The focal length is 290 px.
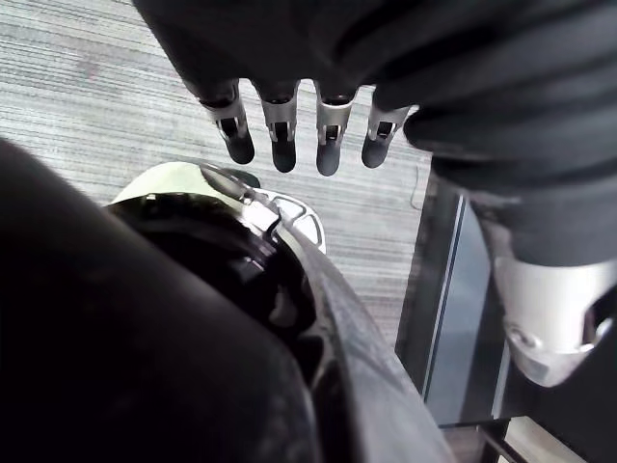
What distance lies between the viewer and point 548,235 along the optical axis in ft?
0.217

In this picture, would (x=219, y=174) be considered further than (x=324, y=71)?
Yes

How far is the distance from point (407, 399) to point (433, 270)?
61.6 cm

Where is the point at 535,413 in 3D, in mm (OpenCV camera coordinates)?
(551, 432, 741)

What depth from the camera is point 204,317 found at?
6.2cm

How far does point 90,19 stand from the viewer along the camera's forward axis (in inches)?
19.04

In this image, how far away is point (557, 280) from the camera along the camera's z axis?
74mm

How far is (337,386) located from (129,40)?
25.90 inches

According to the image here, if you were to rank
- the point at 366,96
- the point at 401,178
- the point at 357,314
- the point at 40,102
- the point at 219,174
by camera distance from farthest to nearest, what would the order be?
the point at 401,178, the point at 366,96, the point at 40,102, the point at 219,174, the point at 357,314

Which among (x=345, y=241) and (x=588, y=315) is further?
(x=345, y=241)

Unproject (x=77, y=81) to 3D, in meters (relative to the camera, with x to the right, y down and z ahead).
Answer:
(-0.399, -0.266, 0.493)

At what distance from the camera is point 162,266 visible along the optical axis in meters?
0.063

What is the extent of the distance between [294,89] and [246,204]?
5.5cm

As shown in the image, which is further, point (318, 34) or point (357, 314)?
point (357, 314)

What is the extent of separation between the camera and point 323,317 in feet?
0.293

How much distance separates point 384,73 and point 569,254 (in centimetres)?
5.9

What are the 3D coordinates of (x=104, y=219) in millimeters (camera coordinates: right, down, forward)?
(-44, -5, 62)

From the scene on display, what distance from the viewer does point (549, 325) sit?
0.084 meters

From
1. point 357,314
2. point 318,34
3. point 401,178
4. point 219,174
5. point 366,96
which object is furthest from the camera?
point 401,178

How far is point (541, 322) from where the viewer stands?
0.085m

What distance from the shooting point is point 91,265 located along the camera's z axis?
0.053m

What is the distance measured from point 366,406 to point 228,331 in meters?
0.037

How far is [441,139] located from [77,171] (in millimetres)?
639
